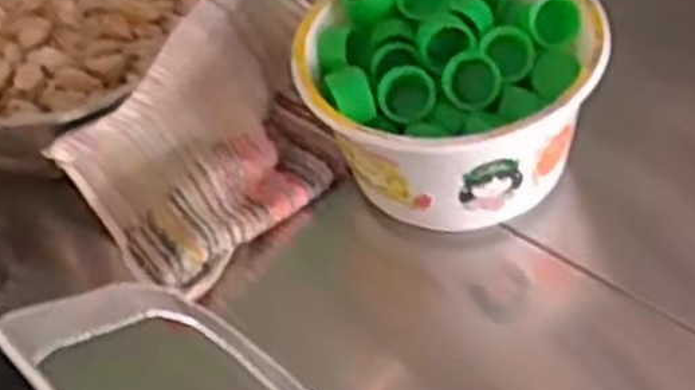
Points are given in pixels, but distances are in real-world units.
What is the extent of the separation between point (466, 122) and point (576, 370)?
1.107 feet

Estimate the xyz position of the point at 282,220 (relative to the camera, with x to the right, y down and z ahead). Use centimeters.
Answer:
(-3.9, 1.6, 64.8)

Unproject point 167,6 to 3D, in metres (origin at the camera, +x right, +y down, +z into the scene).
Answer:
(-0.123, -0.129, 0.748)

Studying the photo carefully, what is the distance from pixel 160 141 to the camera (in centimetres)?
66.1

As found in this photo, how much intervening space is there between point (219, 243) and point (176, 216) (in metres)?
0.03

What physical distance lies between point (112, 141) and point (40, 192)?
13.6 cm

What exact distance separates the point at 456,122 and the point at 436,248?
0.10 m

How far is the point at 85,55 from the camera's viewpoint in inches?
27.40

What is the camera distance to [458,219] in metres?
0.62

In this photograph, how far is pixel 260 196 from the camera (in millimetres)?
661

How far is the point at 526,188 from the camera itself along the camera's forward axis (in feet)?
1.99

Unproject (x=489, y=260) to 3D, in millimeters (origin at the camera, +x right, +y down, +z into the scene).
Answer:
(88, 41, 645)

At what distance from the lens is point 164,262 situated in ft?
2.01

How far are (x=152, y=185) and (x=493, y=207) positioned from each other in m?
0.22

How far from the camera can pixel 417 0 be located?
2.103ft

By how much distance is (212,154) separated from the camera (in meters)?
0.66

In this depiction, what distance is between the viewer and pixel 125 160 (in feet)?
2.15
